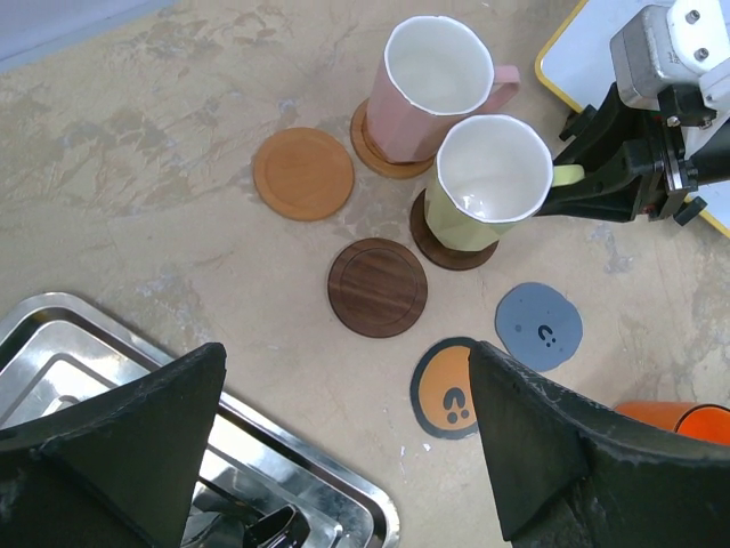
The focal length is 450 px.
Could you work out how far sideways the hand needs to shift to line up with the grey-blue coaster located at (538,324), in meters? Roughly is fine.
0.17 right
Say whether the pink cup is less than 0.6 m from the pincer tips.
yes
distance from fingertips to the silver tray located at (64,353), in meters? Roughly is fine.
0.30
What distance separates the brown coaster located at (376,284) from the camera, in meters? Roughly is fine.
0.40
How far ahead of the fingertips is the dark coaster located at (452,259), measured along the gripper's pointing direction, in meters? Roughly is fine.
0.21
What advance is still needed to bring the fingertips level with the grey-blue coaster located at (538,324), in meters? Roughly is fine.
0.17
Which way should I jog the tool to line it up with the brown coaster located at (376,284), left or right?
right
